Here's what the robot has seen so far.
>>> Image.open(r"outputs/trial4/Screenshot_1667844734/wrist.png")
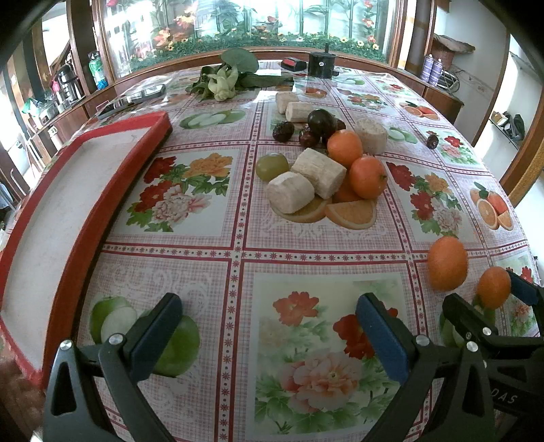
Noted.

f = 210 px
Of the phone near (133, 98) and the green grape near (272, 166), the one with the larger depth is the phone.
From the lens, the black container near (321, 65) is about 32.9 centimetres away.
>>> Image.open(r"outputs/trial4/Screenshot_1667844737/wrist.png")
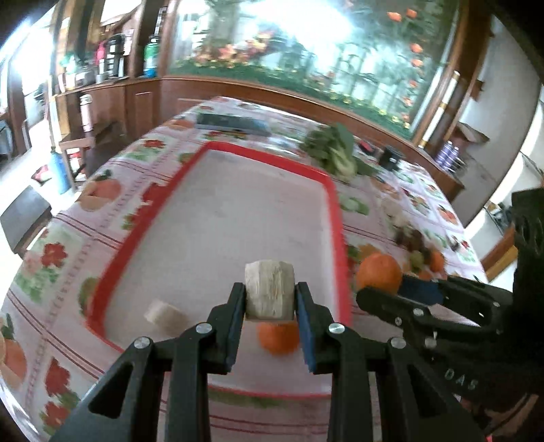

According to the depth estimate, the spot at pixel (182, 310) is 15.3 centimetres from the camera.
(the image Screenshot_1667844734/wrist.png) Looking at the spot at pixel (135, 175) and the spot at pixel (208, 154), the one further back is the spot at pixel (208, 154).
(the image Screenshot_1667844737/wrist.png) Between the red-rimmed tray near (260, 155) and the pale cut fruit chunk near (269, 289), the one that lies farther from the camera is the red-rimmed tray.
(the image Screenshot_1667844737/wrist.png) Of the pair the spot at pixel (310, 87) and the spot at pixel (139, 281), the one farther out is the spot at pixel (310, 87).
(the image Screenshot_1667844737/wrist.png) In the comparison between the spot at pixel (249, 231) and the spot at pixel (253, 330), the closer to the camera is the spot at pixel (253, 330).
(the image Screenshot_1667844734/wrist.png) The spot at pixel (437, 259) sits 10.2 centimetres from the camera.
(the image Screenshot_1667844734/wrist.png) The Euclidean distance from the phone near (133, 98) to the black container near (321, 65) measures 42.0 centimetres.
